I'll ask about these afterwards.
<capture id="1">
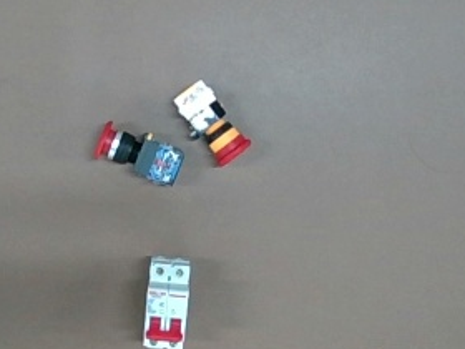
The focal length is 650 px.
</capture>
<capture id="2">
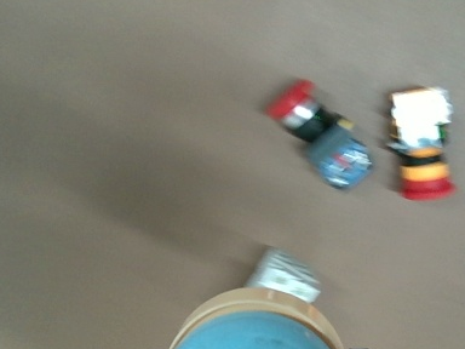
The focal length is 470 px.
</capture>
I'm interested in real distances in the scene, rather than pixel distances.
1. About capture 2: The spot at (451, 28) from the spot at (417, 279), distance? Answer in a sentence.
The segment joining the spot at (451, 28) and the spot at (417, 279) has a length of 7.6 in.
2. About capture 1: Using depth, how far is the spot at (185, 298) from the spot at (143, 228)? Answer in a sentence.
Measured in 3D, the distance from the spot at (185, 298) to the spot at (143, 228) is 3.5 in.
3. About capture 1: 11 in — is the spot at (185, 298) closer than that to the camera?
no
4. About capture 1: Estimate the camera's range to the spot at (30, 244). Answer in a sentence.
From where the picture was taken, the spot at (30, 244) is about 23.8 in away.
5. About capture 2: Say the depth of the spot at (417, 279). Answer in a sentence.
The estimated depth of the spot at (417, 279) from the camera is 14.3 in.
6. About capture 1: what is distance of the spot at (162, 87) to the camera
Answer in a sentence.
The spot at (162, 87) appears at a camera distance of 23.7 in.
